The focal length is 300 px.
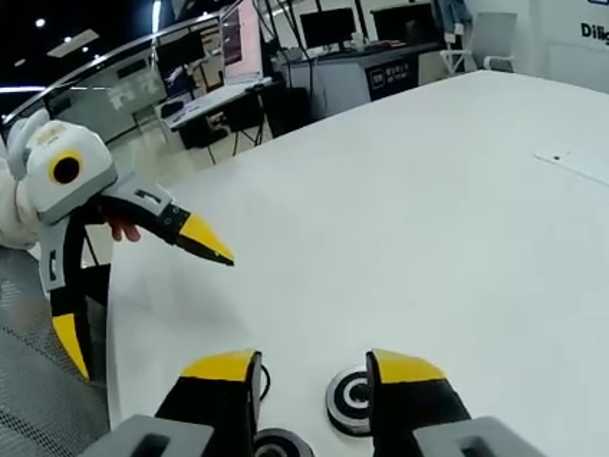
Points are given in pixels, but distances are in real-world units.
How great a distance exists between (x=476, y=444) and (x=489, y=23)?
7.763 feet

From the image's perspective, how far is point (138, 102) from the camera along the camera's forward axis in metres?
4.12

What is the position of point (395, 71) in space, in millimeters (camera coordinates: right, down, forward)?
(649, -1102, 1879)

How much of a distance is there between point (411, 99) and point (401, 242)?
52.5cm

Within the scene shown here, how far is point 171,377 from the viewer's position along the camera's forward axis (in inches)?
8.35

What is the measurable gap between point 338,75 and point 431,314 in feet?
7.09

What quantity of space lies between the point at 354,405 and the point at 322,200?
26.5 centimetres

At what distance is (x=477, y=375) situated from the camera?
6.13 inches

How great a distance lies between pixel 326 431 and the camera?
0.16 m

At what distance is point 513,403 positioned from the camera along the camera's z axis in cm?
13.0

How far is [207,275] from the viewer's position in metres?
0.31

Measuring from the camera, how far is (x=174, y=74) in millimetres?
3153

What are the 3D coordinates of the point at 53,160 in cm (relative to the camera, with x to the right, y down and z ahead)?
(-17.8, -4.5, 15.8)

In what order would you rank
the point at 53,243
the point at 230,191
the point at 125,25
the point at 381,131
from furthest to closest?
the point at 125,25
the point at 381,131
the point at 230,191
the point at 53,243

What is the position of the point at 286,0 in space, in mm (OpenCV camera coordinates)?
(-286, -3642, 3894)

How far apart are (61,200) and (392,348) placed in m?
0.27

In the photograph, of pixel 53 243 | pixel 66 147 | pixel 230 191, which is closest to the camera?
pixel 66 147

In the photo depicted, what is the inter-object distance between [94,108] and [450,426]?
5575 mm

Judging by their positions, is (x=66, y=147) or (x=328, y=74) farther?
(x=328, y=74)

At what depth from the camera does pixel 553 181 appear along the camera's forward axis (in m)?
0.28

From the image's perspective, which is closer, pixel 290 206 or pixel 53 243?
pixel 53 243

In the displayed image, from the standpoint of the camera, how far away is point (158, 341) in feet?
0.81

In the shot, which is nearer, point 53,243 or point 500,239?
point 53,243
